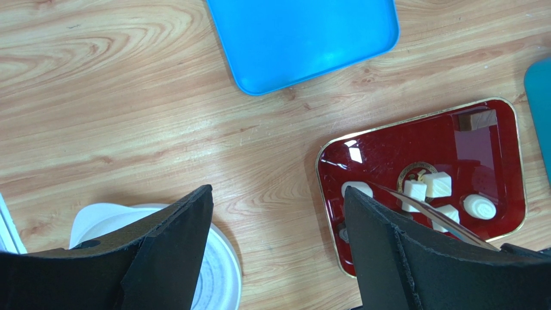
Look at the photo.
the glossy red tray near column 414, row 144 left/right of gripper = right
forward distance from the jaw tips along the tool axis to the glossy red tray near column 414, row 144 = 141 millimeters
